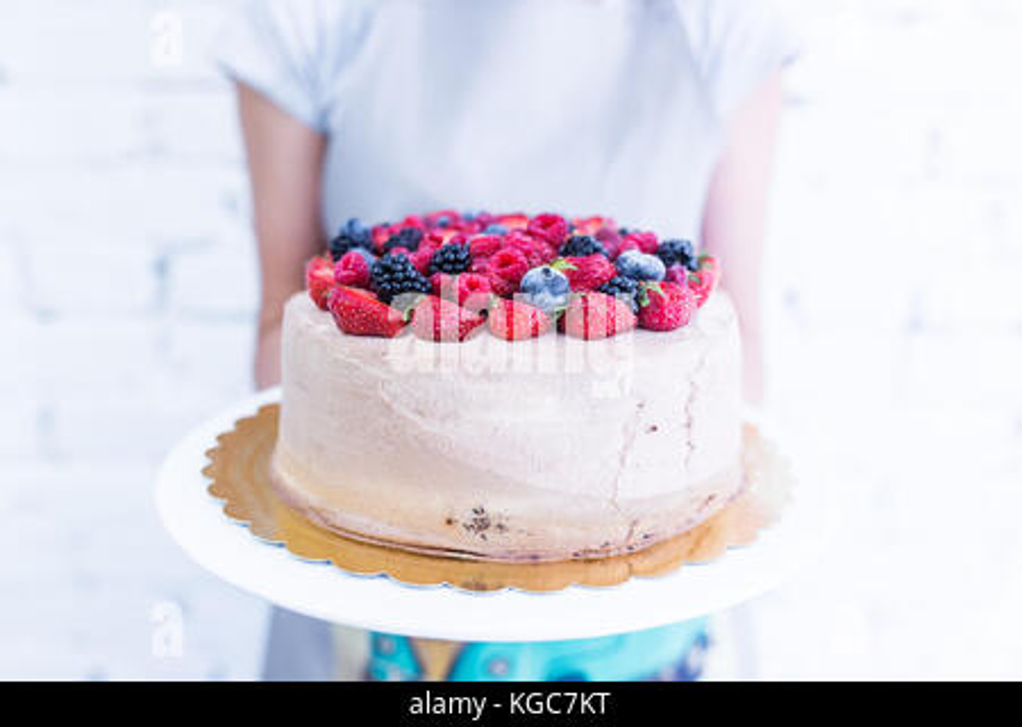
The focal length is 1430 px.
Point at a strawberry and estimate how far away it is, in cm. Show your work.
Location: (364, 314)
Opposite edges: (328, 301), (400, 328)
Apparent size = √((400 - 328)² + (328 - 301)²) = 77 px
Actual size ≈ 3.5 cm
Distance from the camera = focal length · actual size / apparent size = 1430 · 3.5 / 77 = 65.0 cm
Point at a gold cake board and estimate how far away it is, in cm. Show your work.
Location: (471, 573)
Opposite edges: (225, 510), (775, 519)
Apparent size = √((775 - 225)² + (519 - 510)²) = 550 px
Actual size ≈ 25.8 cm
Distance from the camera = focal length · actual size / apparent size = 1430 · 25.8 / 550 = 67.1 cm
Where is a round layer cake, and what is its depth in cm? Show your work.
Location: (509, 437)
Opposite edges: (278, 441), (736, 437)
Apparent size = √((736 - 278)² + (441 - 437)²) = 458 px
Actual size ≈ 20.8 cm
Distance from the camera = focal length · actual size / apparent size = 1430 · 20.8 / 458 = 64.9 cm
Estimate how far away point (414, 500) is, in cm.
65.1
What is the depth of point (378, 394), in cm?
65.0
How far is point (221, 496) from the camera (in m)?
0.68
